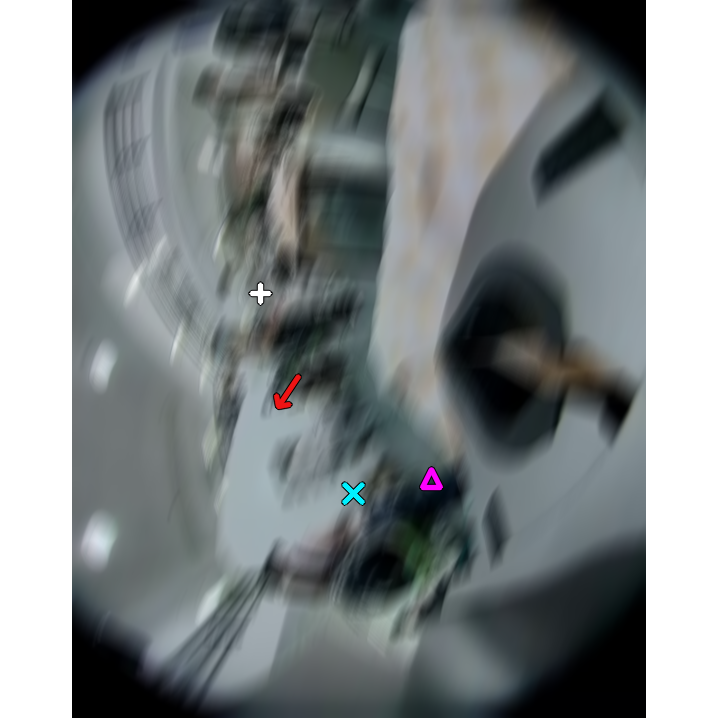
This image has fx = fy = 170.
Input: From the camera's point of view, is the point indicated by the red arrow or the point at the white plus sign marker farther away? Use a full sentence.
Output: Of the point at the white plus sign marker and the point indicated by the red arrow, the camera is farther from the point at the white plus sign marker.
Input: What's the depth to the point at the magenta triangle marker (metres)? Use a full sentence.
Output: Relative to the camera, the point at the magenta triangle marker sits at a depth of 1.56 meters.
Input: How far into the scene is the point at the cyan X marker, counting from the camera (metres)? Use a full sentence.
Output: Measured from the camera, the point at the cyan X marker is 2.56 meters away.
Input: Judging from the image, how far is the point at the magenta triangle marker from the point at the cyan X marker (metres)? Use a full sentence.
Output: The point at the magenta triangle marker and the point at the cyan X marker sit about 1.78 meters from each other.
